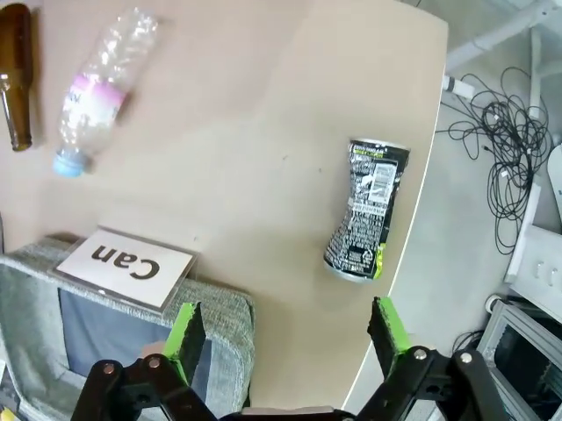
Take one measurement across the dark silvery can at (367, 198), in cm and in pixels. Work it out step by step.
Actual size ≈ 11.0 cm
Edges: (349, 280), (381, 141)
Apparent size = √((381 − 349)² + (280 − 141)²) = 143 px
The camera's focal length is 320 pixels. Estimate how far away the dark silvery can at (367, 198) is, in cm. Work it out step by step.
Depth = focal length × actual size ÷ apparent size = 320 × 11.0 ÷ 143 = 24.6 cm
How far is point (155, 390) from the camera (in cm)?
7.7
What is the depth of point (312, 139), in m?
0.273
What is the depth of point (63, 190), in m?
0.294
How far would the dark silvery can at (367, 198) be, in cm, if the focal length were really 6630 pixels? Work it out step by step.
Depth = focal length × actual size ÷ apparent size = 6630 × 11.0 ÷ 143 = 510.0 cm
